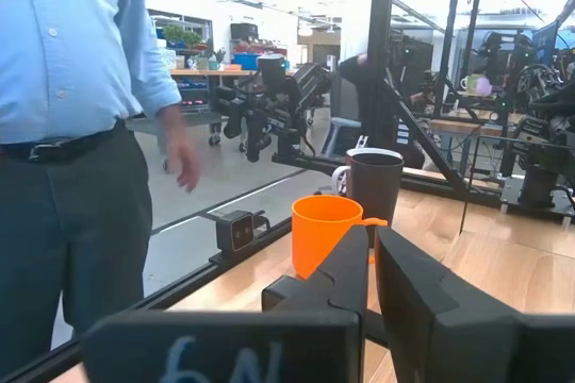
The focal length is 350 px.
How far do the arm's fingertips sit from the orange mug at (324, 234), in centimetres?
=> 29 centimetres
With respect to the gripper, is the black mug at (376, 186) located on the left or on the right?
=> right
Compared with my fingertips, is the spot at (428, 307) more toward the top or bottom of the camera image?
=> bottom
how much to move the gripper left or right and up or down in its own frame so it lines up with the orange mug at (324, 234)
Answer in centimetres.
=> 2 centimetres left / 13 centimetres down
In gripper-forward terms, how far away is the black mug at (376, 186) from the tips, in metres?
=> 0.37 metres
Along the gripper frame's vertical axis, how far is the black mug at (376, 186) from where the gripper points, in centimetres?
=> 11 centimetres down
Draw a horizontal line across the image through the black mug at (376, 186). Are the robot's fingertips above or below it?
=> below
